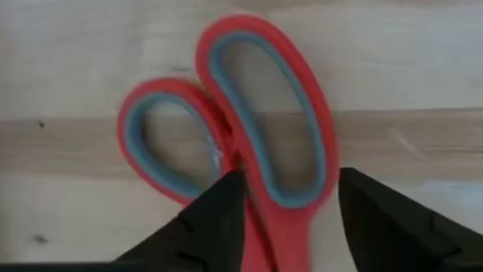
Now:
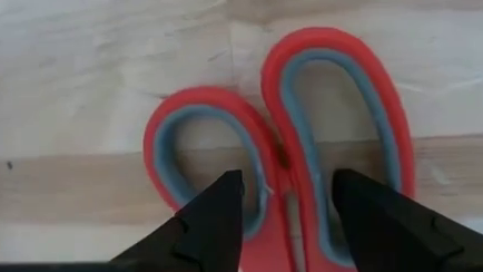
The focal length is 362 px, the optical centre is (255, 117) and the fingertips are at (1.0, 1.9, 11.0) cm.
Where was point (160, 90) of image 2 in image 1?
[174, 63]
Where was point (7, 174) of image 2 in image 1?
[36, 132]
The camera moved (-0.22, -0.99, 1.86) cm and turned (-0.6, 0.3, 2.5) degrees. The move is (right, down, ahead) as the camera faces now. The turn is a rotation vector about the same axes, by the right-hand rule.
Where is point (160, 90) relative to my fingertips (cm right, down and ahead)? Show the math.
Same point in image 1: (174, 63)
Lens distortion: small
With the camera's turn undone = (174, 63) rotated by (0.6, -0.3, -2.5) degrees = (170, 63)
Parallax in y = 63 − 90 = -27 px
Pixels from centre = 63 − 117 = -54 px
Depth = (focal length × move down − pixels from centre × move ahead) / parallax = (362 × (-0.99) − (-54) × 1.86) / (-27) = (-358.38 − (-100.44)) / (-27) = -257.94 / (-27) = 9.6 cm
Right of the camera = (x − centre x) × depth / focal length = (160 − 255) × 9.6 / 362 = -2.5 cm
Down from the camera = (y − centre y) × depth / focal length = (90 − 117) × 9.6 / 362 = -0.7 cm
Offset = (right, down, depth) − fingertips = (-2.5, -0.7, 9.6) − (1.0, 1.9, 11.0) = (-3.5, -2.6, -1.4) cm
Between the fingers? no
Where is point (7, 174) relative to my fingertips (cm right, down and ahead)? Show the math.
Same point in image 1: (36, 132)
Lens distortion: small
With the camera's turn undone = (36, 132) rotated by (0.6, -0.3, -2.5) degrees = (34, 138)
Parallax in y = 138 − 174 = -36 px
Pixels from centre = 138 − 117 = 21 px
Depth = (focal length × move down − pixels from centre × move ahead) / parallax = (362 × (-0.99) − 21 × 1.86) / (-36) = (-358.38 − 39.06) / (-36) = -397.44 / (-36) = 11.0 cm
Right of the camera = (x − centre x) × depth / focal length = (7 − 255) × 11.0 / 362 = -7.5 cm
Down from the camera = (y − centre y) × depth / focal length = (174 − 117) × 11.0 / 362 = 1.7 cm
Offset = (right, down, depth) − fingertips = (-7.5, 1.7, 11.0) − (1.0, 1.9, 11.0) = (-8.5, -0.2, 0.0) cm
Between the fingers? no
